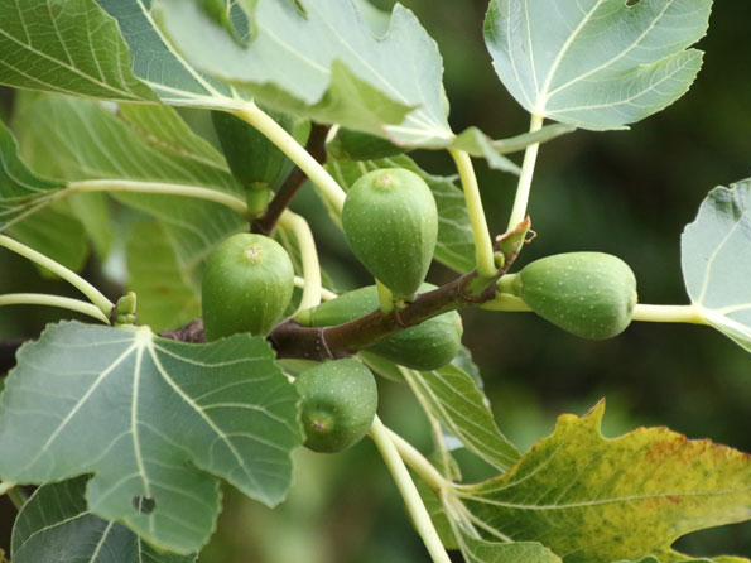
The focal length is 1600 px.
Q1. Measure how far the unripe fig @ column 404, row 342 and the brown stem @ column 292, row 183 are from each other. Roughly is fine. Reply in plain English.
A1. In the real scene, the unripe fig @ column 404, row 342 and the brown stem @ column 292, row 183 are separated by 8 cm, point to point.

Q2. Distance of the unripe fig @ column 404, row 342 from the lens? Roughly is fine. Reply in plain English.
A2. By my estimate, the unripe fig @ column 404, row 342 is 52 cm from the camera.

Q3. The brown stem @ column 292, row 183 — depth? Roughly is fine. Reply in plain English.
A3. In this image, the depth of the brown stem @ column 292, row 183 is roughly 57 cm.

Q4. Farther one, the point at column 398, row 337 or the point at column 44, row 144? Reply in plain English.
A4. Of the pair the point at column 398, row 337 and the point at column 44, row 144, the one farther out is the point at column 44, row 144.

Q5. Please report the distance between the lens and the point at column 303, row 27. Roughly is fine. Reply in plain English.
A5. The range from the camera to the point at column 303, row 27 is 46 cm.

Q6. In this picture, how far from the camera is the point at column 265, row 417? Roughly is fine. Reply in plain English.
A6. The point at column 265, row 417 sits 46 cm from the camera.

